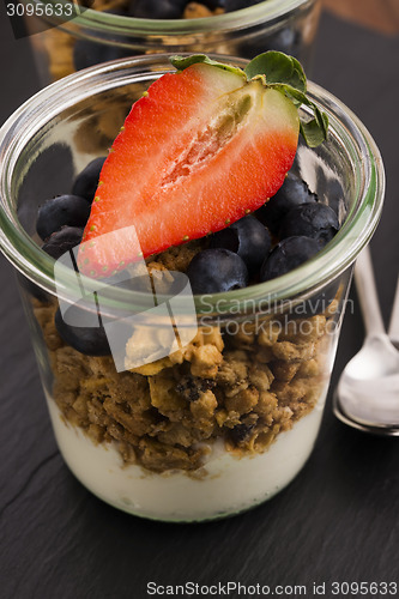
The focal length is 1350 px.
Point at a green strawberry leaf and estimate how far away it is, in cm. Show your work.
Position in the image: (276, 79)
Opposite edges: (171, 56), (327, 118)
Span in pixels = sqrt((327 - 171)^2 + (118 - 56)^2) = 168 px
Real span ≈ 3.2 cm
Distance from the camera = focal length * real span / span in pixels = 1350 * 3.2 / 168 = 25.7 cm
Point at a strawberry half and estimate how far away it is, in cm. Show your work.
Position in the image: (191, 161)
Opposite edges: (78, 261), (286, 58)
Span in pixels = sqrt((286 - 78)^2 + (261 - 58)^2) = 291 px
Real span ≈ 5.5 cm
Distance from the camera = focal length * real span / span in pixels = 1350 * 5.5 / 291 = 25.5 cm
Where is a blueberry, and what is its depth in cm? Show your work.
Position in the image: (245, 241)
Opposite edges: (218, 231), (268, 250)
Span in pixels = sqrt((268 - 218)^2 + (250 - 231)^2) = 53 px
Real span ≈ 1.0 cm
Distance from the camera = focal length * real span / span in pixels = 1350 * 1.0 / 53 = 25.5 cm
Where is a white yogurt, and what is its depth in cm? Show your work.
Position in the image: (182, 488)
Opposite edges: (77, 476), (300, 469)
Span in pixels = sqrt((300 - 77)^2 + (476 - 469)^2) = 223 px
Real span ≈ 4.5 cm
Distance from the camera = focal length * real span / span in pixels = 1350 * 4.5 / 223 = 27.2 cm
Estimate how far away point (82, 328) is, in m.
0.242
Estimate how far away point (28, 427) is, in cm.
30.2
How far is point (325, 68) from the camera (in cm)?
39.0
